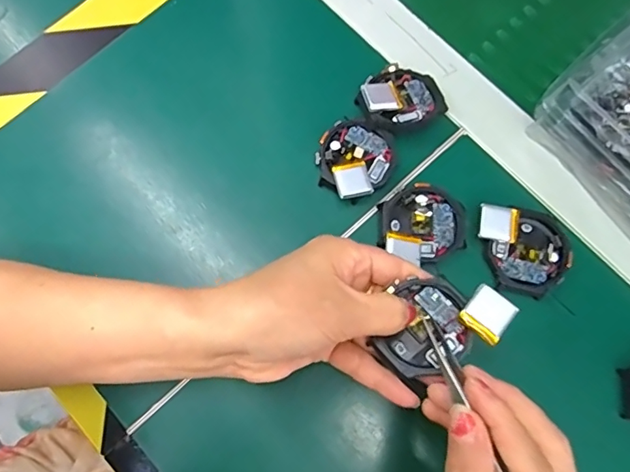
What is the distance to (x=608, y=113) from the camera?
0.308 meters

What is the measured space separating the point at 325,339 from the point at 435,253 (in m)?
0.109

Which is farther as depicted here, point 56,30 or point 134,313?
point 56,30

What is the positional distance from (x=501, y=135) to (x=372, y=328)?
18.1 cm

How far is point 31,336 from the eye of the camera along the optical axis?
24.3cm

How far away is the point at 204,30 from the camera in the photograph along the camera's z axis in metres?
0.380

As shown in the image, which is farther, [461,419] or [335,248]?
[335,248]

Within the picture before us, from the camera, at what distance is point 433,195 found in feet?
1.048

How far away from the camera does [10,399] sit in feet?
3.103

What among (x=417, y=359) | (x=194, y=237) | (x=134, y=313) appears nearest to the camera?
(x=134, y=313)

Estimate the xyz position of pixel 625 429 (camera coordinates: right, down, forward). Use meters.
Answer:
(0.180, 0.113, 0.299)

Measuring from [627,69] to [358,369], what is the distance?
250 millimetres

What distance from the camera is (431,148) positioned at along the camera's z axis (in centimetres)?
33.5

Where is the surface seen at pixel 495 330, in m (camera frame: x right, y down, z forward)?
(0.089, 0.047, 0.251)

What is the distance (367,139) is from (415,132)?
1.30 inches

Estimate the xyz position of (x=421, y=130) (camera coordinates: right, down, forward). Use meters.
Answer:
(0.070, -0.070, 0.334)

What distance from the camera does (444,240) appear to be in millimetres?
312

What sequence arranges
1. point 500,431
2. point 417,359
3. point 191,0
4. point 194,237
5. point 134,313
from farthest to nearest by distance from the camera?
point 191,0 > point 194,237 > point 417,359 > point 134,313 > point 500,431

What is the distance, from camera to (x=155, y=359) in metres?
0.241

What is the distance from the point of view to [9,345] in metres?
0.245

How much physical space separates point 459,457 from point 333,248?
108 millimetres

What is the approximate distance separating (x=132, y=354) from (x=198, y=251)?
0.089 meters

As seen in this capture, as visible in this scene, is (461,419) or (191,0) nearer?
(461,419)
